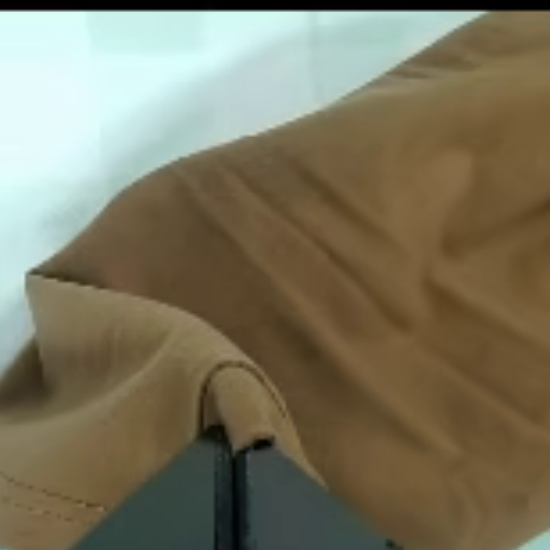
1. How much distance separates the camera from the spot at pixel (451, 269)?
I'd say 31.8 centimetres.
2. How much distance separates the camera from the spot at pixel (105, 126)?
I'd say 28.2 centimetres.
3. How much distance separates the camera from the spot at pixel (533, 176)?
I'd say 32.2 centimetres.
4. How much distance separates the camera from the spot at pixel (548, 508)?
I'd say 33.4 centimetres.
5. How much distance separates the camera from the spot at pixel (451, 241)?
I'd say 31.6 centimetres.
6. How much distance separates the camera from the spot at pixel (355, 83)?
I'd say 31.6 centimetres.
